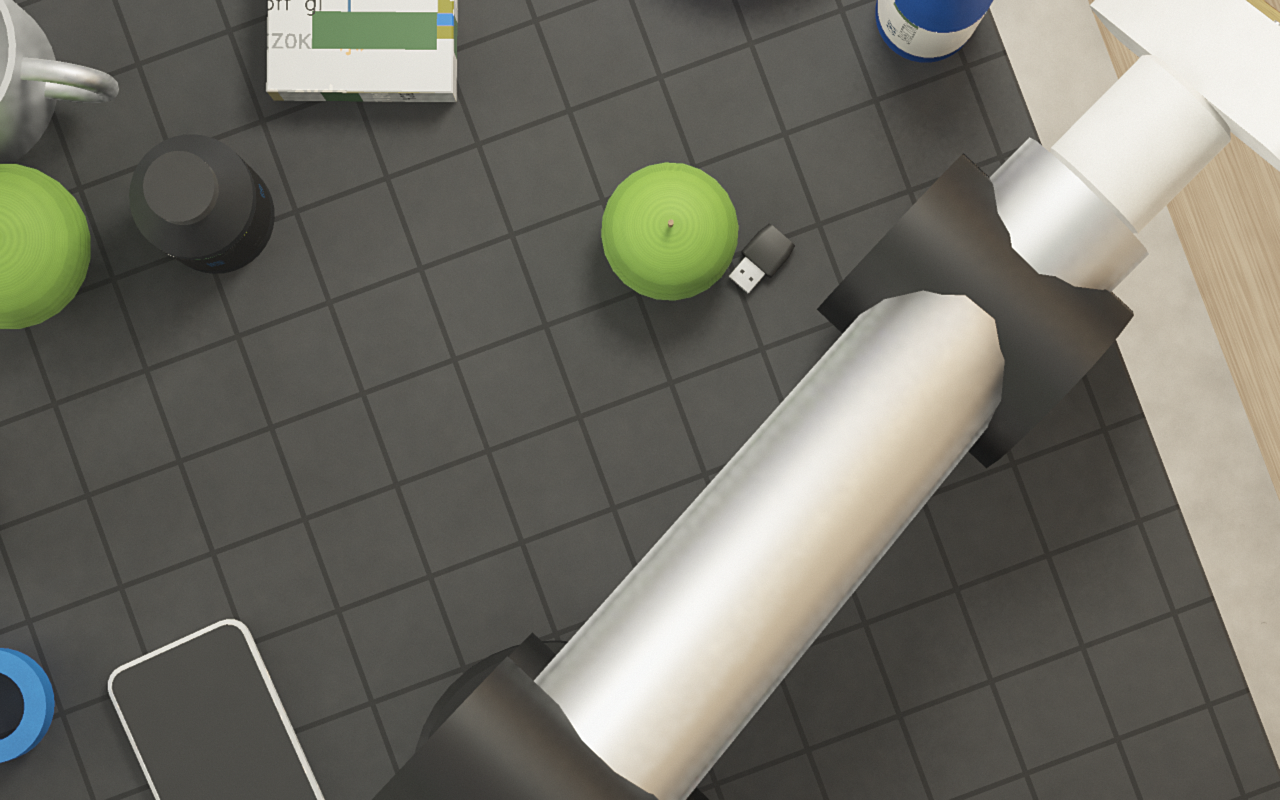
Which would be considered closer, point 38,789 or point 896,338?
point 896,338

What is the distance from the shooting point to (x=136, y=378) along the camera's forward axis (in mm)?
1325

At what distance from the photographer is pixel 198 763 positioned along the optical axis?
51.50 inches

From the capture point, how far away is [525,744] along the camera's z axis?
1.025 metres

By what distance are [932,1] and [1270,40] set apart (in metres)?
0.143

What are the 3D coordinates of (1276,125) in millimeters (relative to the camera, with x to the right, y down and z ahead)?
(264, -114, 1202)

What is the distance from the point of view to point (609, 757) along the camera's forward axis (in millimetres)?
1048

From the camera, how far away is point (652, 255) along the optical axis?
127.4 centimetres

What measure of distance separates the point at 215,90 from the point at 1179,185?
438 millimetres

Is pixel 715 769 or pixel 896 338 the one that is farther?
pixel 715 769

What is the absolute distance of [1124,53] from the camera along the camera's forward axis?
7.259 ft

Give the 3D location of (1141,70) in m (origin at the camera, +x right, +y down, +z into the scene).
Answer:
(0.215, -0.141, 1.241)

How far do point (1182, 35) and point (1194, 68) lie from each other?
1.9 cm

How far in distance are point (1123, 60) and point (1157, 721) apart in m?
1.003

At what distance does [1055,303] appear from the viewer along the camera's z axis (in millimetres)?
1225

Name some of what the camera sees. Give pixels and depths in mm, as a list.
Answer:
- bottle [201,204]: 1219 mm
- plug [762,257]: 1320 mm

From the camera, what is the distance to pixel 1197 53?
4.071 ft
